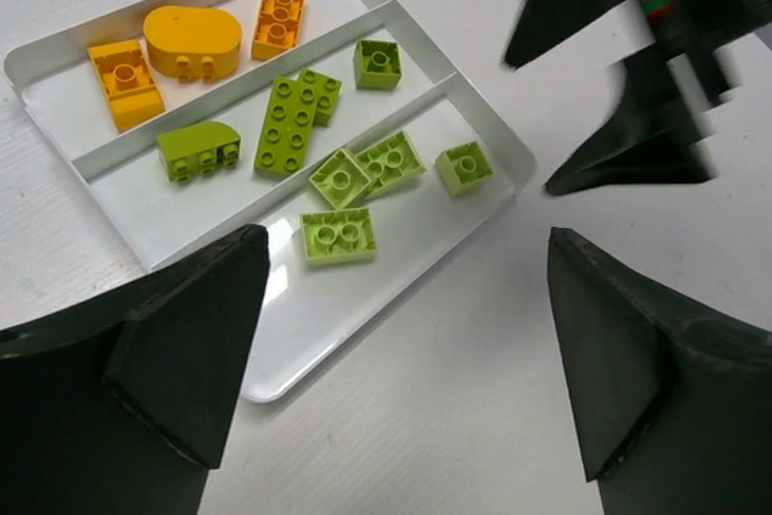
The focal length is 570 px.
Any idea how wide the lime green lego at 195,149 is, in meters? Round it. 0.05 meters
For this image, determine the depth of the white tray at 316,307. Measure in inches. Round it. 15 inches
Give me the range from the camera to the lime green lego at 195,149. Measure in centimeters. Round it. 35 centimeters
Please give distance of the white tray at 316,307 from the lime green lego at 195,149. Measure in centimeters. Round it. 13 centimeters
